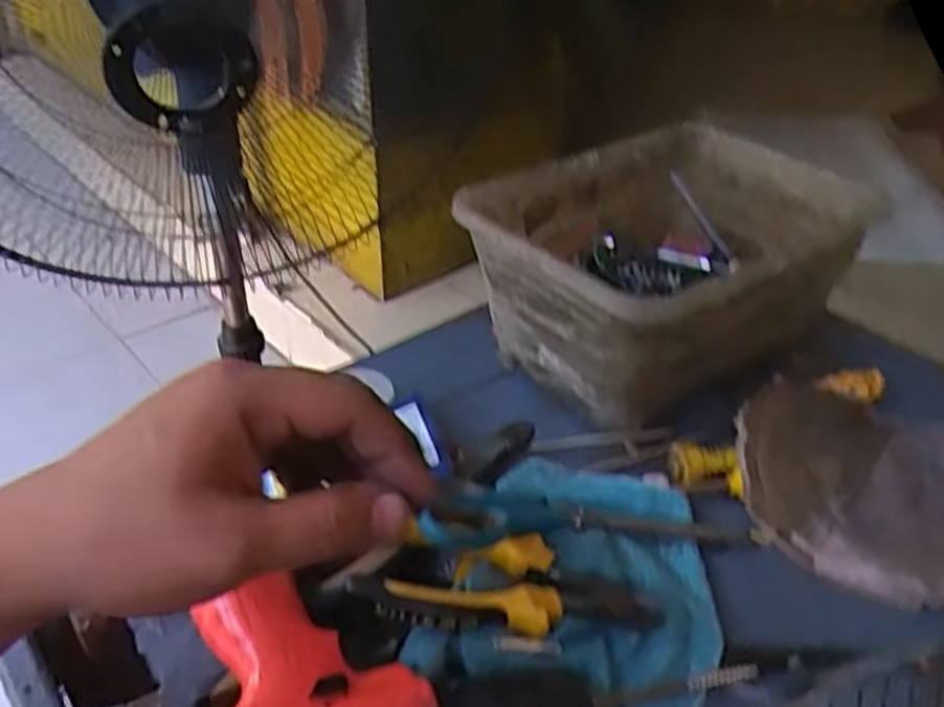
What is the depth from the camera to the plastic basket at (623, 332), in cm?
61.2
